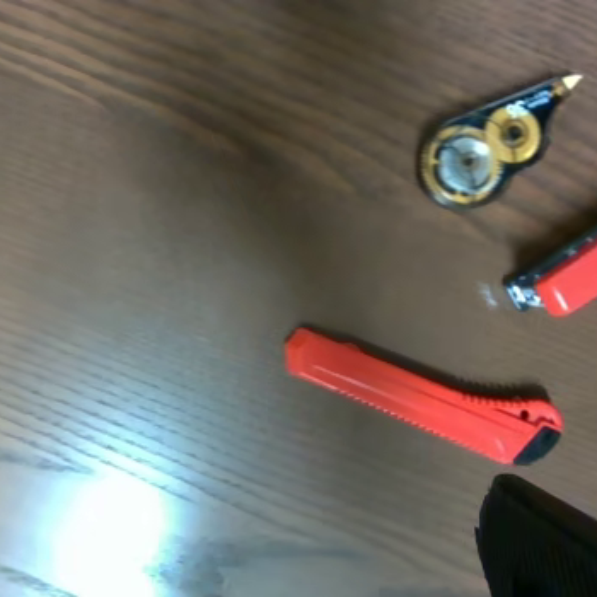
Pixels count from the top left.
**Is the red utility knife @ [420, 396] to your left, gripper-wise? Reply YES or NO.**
NO

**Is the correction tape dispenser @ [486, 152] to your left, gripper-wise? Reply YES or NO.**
NO

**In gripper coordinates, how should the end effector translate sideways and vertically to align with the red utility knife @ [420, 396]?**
right by 10.3 centimetres, down by 9.3 centimetres

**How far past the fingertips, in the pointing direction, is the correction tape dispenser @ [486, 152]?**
21.5 centimetres

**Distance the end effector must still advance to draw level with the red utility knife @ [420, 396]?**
16.3 centimetres

